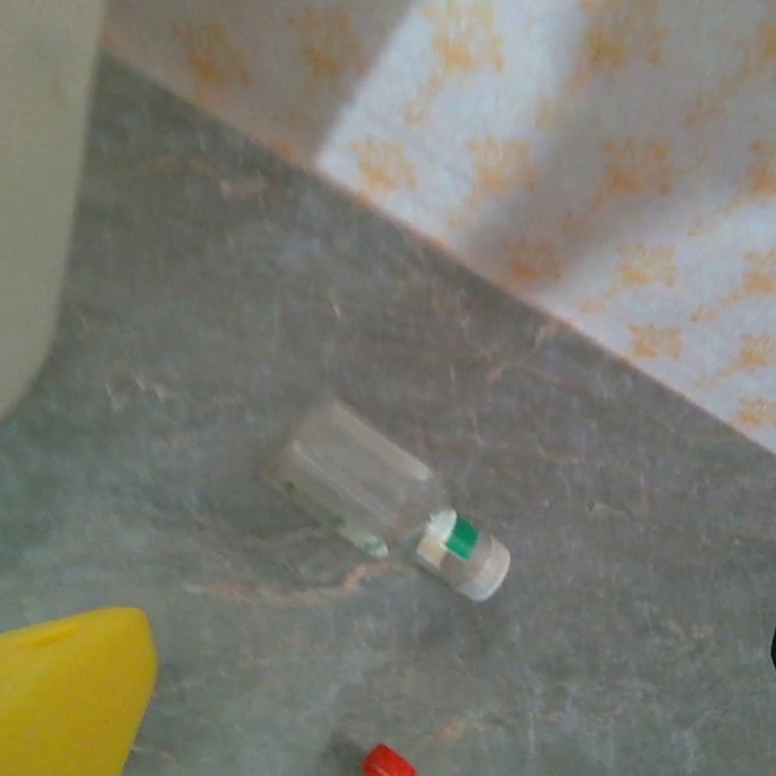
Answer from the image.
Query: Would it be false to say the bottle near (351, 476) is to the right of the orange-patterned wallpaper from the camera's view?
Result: yes
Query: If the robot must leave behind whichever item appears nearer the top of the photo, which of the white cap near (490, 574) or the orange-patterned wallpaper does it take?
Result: the white cap
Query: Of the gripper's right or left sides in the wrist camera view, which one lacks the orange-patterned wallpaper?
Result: left
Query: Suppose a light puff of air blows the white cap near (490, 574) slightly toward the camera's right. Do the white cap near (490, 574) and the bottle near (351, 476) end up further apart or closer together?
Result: further apart
